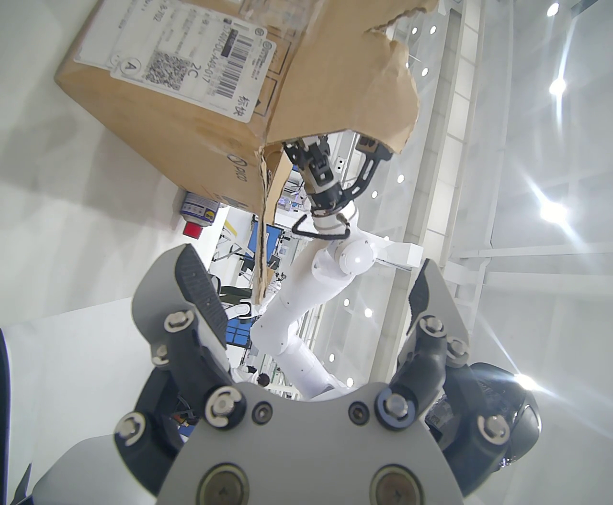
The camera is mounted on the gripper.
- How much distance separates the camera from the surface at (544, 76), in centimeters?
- 349.6 centimeters
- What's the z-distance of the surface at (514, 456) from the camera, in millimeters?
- 392 millimeters
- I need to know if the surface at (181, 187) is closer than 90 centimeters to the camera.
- Yes
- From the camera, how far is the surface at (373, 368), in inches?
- 216.0 inches
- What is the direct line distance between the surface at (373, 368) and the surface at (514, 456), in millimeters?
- 5748 millimeters
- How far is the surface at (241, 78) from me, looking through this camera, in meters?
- 0.174 meters
